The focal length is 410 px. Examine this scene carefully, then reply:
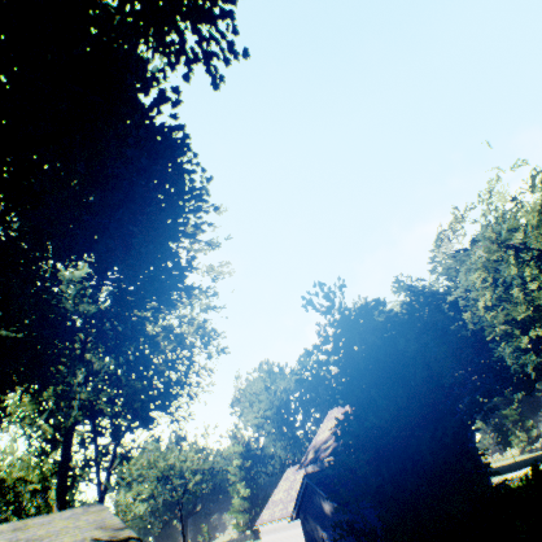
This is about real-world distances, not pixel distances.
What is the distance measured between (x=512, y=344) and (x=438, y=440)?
65.4 meters

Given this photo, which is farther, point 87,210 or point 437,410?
point 87,210

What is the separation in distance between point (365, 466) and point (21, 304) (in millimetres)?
17266

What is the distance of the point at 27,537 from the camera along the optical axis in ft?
54.8

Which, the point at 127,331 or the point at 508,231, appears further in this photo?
the point at 508,231

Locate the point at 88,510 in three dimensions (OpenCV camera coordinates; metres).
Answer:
(-8.34, 11.07, 19.59)

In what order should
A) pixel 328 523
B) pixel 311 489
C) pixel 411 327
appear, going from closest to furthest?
pixel 411 327 → pixel 328 523 → pixel 311 489

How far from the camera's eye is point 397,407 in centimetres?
865

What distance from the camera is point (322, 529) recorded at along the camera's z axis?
26.4 m

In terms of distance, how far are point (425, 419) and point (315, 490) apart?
2157cm

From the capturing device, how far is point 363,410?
9581mm

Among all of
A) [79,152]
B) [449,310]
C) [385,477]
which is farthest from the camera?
[449,310]

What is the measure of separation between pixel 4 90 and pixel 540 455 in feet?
311

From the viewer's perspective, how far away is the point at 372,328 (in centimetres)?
1023

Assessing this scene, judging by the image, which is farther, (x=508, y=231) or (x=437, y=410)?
(x=508, y=231)

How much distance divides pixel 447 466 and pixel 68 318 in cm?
1678

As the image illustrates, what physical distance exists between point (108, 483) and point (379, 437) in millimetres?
27187

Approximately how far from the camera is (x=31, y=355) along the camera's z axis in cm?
1913

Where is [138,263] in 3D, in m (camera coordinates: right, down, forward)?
(-3.43, -0.17, 11.13)

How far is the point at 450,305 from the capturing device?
7306 cm

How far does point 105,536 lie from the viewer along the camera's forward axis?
16025 millimetres

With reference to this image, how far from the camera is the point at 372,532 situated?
8.59 metres

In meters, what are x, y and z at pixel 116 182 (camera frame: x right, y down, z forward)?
(-4.50, -2.59, 12.63)
